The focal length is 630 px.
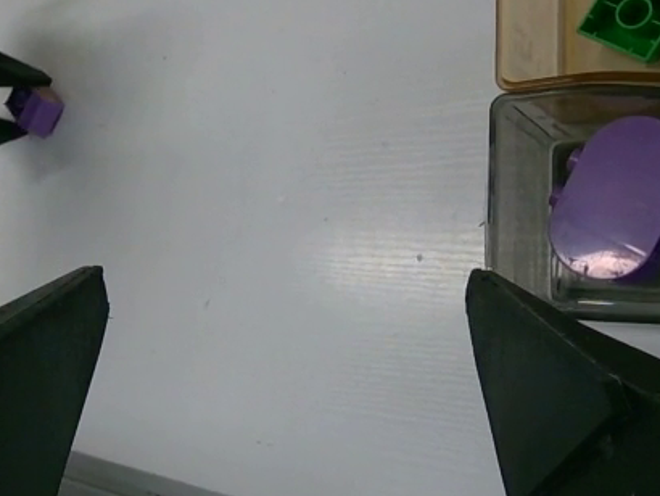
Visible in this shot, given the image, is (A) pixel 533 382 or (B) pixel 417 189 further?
(B) pixel 417 189

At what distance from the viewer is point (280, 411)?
0.354 meters

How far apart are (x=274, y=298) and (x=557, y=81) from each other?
20.1 cm

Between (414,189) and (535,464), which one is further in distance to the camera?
(414,189)

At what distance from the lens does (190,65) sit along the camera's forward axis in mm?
417

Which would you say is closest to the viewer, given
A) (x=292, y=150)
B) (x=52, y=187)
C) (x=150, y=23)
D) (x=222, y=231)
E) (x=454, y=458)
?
(x=454, y=458)

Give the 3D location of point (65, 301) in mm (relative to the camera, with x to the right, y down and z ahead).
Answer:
(-53, 11, 125)

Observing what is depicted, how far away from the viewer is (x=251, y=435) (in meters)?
0.364

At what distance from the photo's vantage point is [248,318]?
372 mm

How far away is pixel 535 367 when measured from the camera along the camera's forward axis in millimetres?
108

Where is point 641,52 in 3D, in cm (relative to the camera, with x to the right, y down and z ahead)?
(12.1, -7.6, 24.3)

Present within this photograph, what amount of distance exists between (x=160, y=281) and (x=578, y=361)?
35.7cm

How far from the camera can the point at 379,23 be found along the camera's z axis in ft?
1.102

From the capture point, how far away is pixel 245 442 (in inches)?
14.44

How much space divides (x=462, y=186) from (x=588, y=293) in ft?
0.246

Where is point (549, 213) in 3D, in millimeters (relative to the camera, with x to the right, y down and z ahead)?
(90, -15, 263)

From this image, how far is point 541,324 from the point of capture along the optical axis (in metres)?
0.107

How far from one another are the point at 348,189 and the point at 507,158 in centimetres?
12.0

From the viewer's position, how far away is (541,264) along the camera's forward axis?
10.33 inches

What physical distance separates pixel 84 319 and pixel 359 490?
0.225 m

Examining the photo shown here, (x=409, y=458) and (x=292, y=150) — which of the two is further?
(x=292, y=150)

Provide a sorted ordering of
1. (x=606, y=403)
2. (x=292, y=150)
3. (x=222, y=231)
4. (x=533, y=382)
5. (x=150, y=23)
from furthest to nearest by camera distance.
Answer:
(x=150, y=23), (x=222, y=231), (x=292, y=150), (x=533, y=382), (x=606, y=403)

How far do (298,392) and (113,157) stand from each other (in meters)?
0.230
